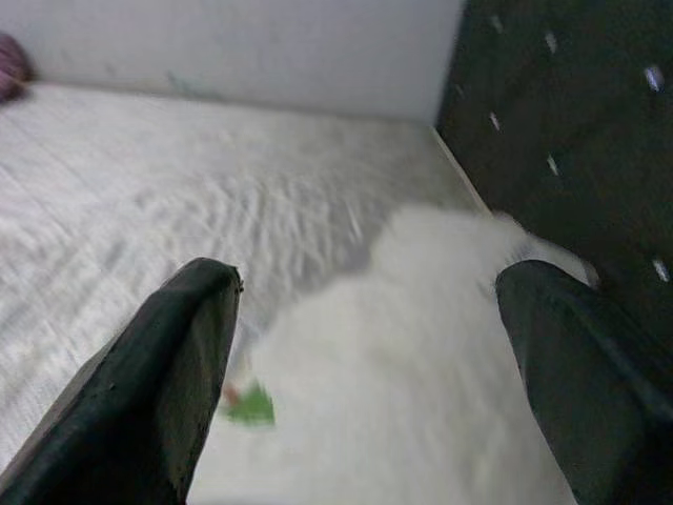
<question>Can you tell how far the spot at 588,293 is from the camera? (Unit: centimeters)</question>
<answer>7.9 centimeters</answer>
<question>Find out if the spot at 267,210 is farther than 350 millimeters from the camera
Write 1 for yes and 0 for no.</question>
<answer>1</answer>
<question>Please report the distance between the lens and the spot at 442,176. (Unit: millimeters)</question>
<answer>1048 millimeters</answer>
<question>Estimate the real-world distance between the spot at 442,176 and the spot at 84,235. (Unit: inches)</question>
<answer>30.5 inches</answer>
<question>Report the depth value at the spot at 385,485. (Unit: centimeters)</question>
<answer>29.3 centimeters</answer>
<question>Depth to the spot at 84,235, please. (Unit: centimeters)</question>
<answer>71.5 centimeters</answer>
